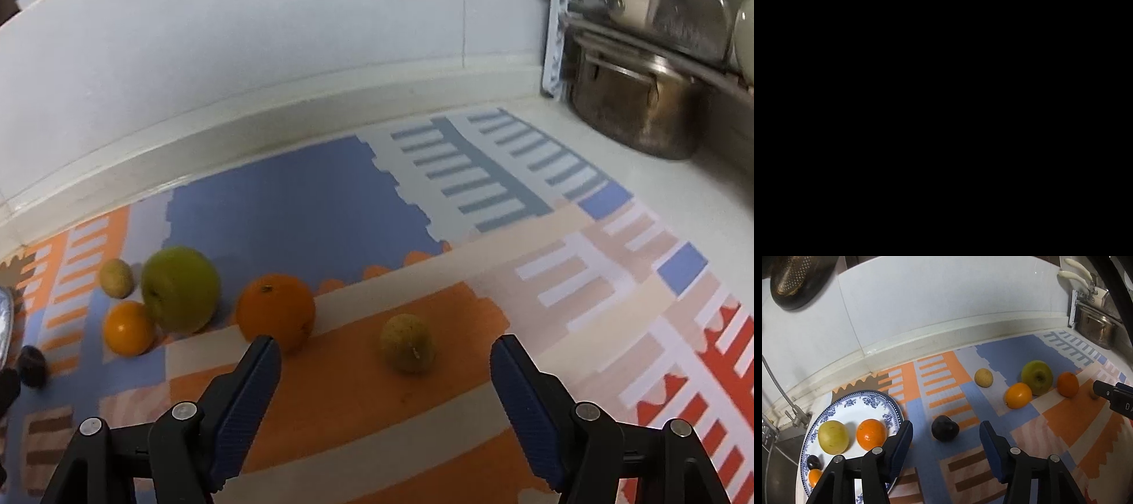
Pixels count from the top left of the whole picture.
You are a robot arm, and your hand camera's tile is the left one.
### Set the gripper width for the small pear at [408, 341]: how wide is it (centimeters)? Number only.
2.5

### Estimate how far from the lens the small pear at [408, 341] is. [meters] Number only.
0.150

